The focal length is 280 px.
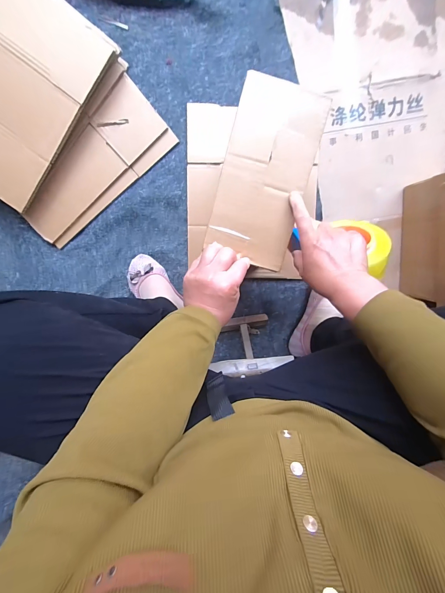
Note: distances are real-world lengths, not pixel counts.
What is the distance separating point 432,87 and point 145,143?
672 millimetres

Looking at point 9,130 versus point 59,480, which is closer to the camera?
point 59,480

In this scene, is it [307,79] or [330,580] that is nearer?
[330,580]

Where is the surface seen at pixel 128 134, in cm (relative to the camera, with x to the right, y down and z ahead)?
(-21.0, -36.2, 61.5)

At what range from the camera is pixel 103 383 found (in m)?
0.308

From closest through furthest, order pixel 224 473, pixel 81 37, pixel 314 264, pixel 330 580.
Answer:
pixel 330 580 → pixel 224 473 → pixel 314 264 → pixel 81 37

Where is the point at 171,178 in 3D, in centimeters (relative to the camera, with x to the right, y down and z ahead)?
(-11.8, -27.4, 64.2)

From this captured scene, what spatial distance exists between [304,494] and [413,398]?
181 mm

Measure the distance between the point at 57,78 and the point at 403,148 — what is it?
77.6cm

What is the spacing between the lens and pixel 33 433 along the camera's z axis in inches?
12.00

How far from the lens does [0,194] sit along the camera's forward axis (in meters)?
0.585

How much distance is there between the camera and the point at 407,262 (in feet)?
2.136

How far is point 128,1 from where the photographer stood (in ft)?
1.902

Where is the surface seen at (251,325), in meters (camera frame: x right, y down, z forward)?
(0.073, 0.074, 0.690)

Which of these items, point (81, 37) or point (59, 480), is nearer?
point (59, 480)

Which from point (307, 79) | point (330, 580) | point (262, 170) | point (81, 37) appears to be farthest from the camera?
point (307, 79)

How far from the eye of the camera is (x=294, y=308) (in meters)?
0.688

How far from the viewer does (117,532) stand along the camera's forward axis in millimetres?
163

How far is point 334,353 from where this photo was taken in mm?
415

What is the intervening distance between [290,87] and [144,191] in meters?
0.379

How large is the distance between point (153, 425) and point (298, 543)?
160mm

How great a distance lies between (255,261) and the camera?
0.432 metres

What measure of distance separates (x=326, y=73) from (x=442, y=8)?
0.296 metres
